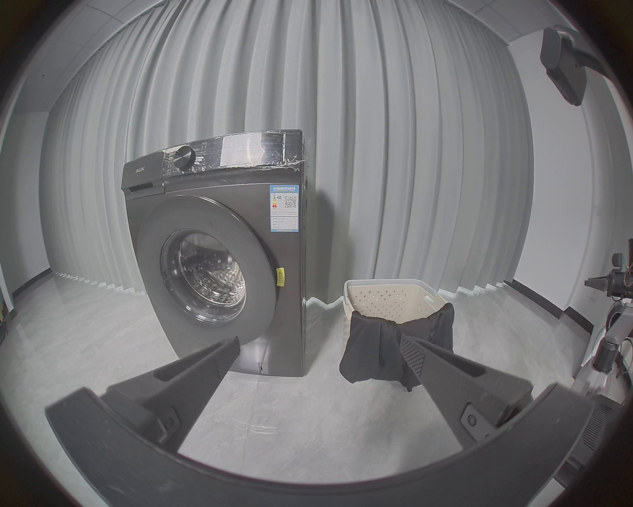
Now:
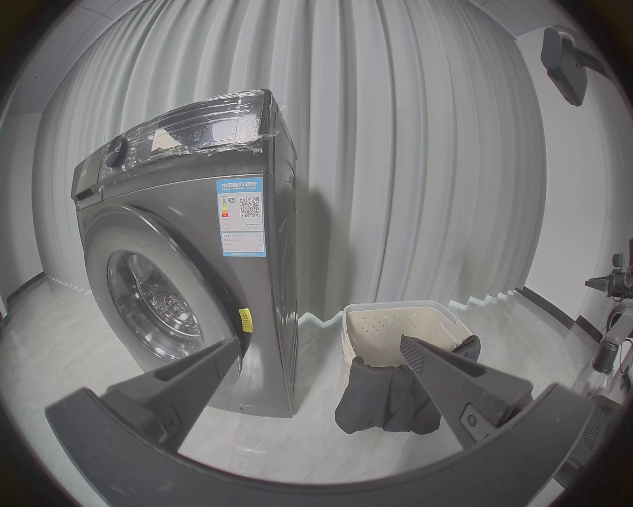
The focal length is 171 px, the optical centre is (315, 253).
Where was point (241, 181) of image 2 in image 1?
[286, 186]
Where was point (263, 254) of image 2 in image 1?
[297, 232]
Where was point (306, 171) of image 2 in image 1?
[314, 175]
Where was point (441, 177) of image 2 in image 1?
[427, 179]
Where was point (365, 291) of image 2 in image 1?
[363, 275]
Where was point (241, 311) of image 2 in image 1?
[278, 269]
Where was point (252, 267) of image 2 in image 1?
[289, 238]
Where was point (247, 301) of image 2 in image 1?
[283, 262]
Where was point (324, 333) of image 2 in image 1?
[327, 313]
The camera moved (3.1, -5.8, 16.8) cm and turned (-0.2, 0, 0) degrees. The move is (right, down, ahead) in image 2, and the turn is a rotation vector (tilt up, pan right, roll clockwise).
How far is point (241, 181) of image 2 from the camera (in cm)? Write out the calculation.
Same point in image 1: (286, 186)
Lens distortion: too large to triangulate
Depth by eye ≈ 20.8 cm
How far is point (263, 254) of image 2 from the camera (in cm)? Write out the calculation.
Same point in image 1: (297, 232)
Lens distortion: small
Corrected for the turn = (297, 232) rotated by (0.2, 0, 0) degrees = (297, 231)
Shift in x = 297 − 263 = 34 px
Pixels from centre = 297 − 315 = -18 px
Depth = (focal length × move right − pixels from centre × move ahead) / shift = (171 × 3.1 − (-18) × 16.8) / 34 = (530.1 − (-302.4)) / 34 = 832.5 / 34 = 24.5 cm
